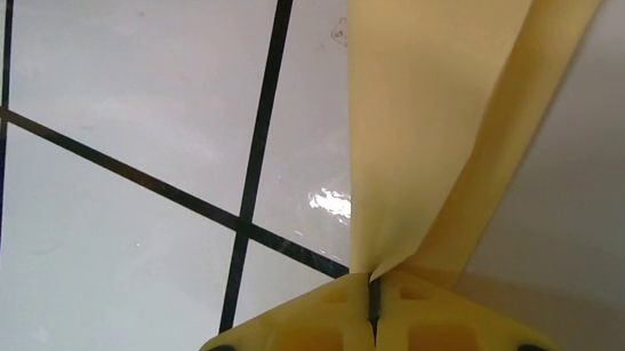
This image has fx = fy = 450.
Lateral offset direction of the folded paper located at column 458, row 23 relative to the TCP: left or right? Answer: I'd say right.
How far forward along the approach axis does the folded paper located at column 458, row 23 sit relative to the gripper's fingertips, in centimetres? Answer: Approximately 1.3 cm.
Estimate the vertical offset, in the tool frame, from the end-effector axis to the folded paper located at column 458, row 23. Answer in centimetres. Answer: Move the gripper 5.4 cm up.
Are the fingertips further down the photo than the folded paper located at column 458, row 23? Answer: Yes.
